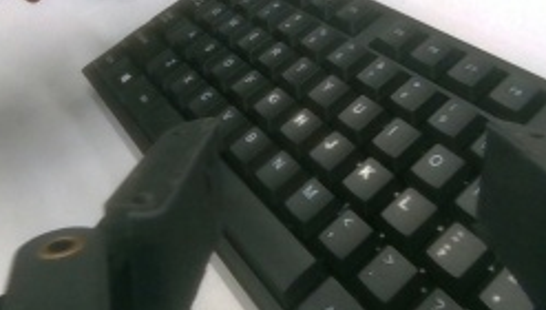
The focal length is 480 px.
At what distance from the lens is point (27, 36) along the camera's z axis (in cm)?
34.3

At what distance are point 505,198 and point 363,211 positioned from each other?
7.4cm

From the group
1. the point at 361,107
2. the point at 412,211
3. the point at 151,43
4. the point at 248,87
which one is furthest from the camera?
the point at 151,43

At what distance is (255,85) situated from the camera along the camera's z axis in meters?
0.21

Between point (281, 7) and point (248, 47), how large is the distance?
29 mm

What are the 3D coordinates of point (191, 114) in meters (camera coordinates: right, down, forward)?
(-0.036, -0.018, 0.216)

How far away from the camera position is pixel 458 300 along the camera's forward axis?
13.5 centimetres

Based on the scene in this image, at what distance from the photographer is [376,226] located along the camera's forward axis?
15.6 cm

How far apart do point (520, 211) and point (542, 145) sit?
0.042 ft

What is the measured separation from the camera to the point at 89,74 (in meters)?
0.27

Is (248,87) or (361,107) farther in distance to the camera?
(248,87)

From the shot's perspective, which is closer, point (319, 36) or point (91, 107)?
point (319, 36)

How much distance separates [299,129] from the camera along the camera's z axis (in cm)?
18.6

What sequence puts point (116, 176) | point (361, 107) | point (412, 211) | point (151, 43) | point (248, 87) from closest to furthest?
1. point (412, 211)
2. point (361, 107)
3. point (248, 87)
4. point (116, 176)
5. point (151, 43)

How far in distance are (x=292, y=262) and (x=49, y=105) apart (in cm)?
19.6

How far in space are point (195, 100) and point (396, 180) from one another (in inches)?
3.94

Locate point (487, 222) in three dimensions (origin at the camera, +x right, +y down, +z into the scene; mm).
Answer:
(43, 13, 94)

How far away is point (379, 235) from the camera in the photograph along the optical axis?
15.3 centimetres

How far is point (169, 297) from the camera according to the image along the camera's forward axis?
0.233 feet

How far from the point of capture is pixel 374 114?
0.18m

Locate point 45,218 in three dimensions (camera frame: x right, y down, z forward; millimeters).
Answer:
(-104, 28, 230)

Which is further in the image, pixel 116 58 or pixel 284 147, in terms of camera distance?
pixel 116 58

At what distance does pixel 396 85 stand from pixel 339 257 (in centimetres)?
7.5
